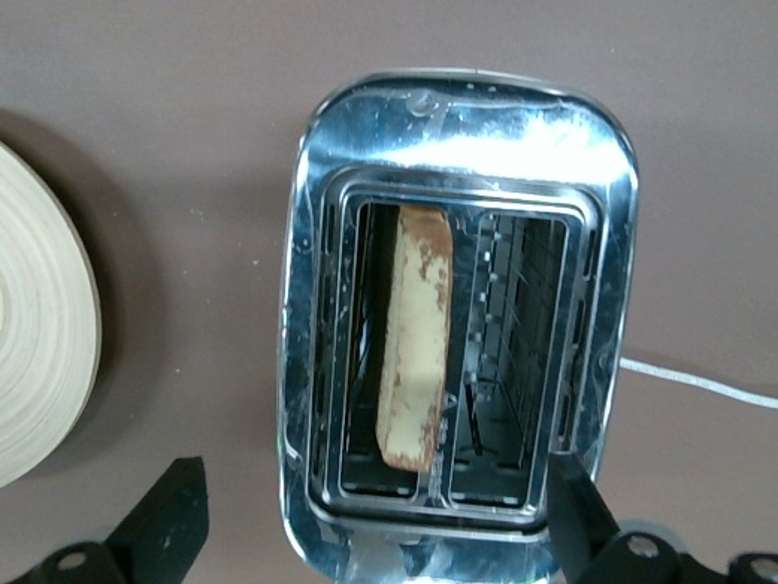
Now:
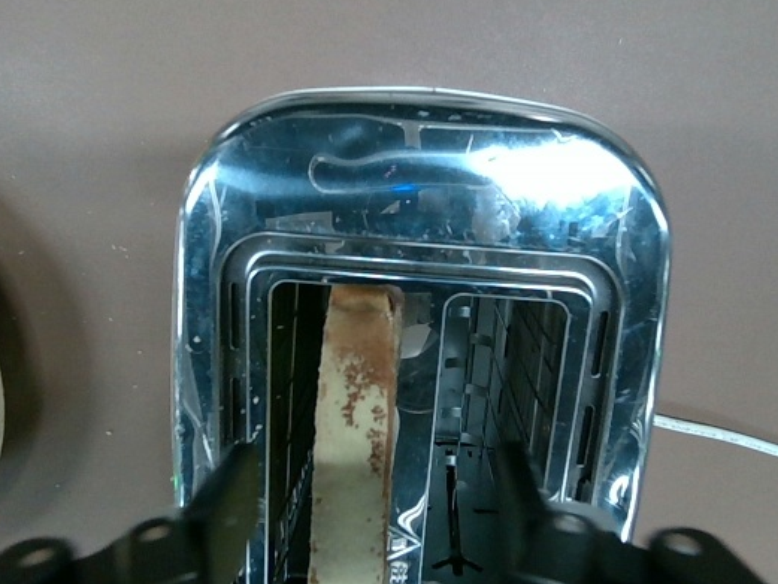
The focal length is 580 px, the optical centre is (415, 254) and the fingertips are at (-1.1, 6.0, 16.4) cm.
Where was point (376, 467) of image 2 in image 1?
[441, 307]
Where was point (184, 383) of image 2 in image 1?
[293, 275]
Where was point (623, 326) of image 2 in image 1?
[605, 237]
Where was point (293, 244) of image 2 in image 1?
[376, 175]
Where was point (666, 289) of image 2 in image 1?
[635, 213]
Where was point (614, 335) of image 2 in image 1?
[599, 245]
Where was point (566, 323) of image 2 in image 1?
[565, 235]
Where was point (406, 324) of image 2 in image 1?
[452, 238]
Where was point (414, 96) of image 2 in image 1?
[463, 75]
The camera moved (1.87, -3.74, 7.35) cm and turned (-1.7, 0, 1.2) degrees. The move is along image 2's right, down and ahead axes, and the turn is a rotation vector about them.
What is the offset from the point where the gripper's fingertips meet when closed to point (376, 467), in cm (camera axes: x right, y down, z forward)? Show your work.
In image 1: (441, 307)
Lens distortion: small
Without the rotation = (441, 307) rotated by (1.7, 0, -1.2) degrees = (442, 289)
Shift in y = 289 - 467 = -178 px
Pixels from centre = 289 - 254 = 35 px
Depth = (focal length × move down - pixels from centre × move ahead) / shift = (580 × (-3.74) - 35 × 7.35) / (-178) = (-2169.2 - 257.25) / (-178) = -2426.45 / (-178) = 13.6 cm
Right of the camera = (x - centre x) × depth / focal length = (376 - 415) × 13.6 / 580 = -0.9 cm
Down from the camera = (y - centre y) × depth / focal length = (467 - 254) × 13.6 / 580 = 5.0 cm
Offset = (right, down, depth) - fingertips = (-0.9, 5.0, 13.6) - (-1.1, 6.0, 16.4) = (0.2, -1.0, -2.8) cm
If I closed now, would that point be between the fingertips? maybe
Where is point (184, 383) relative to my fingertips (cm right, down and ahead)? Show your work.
In image 1: (293, 275)
Lens distortion: small
Without the rotation = (293, 275) rotated by (1.7, 0, -1.2) degrees = (293, 260)
Shift in y = 260 - 383 = -123 px
Pixels from centre = 260 - 254 = 6 px
Depth = (focal length × move down - pixels from centre × move ahead) / shift = (580 × (-3.74) - 6 × 7.35) / (-123) = (-2169.2 - 44.1) / (-123) = -2213.3 / (-123) = 18.0 cm
Right of the camera = (x - centre x) × depth / focal length = (184 - 415) × 18.0 / 580 = -7.2 cm
Down from the camera = (y - centre y) × depth / focal length = (383 - 254) × 18.0 / 580 = 4.0 cm
Offset = (right, down, depth) - fingertips = (-7.2, 4.0, 18.0) - (-1.1, 6.0, 16.4) = (-6.1, -2.0, 1.6) cm
If I closed now, would that point be between the fingertips? no
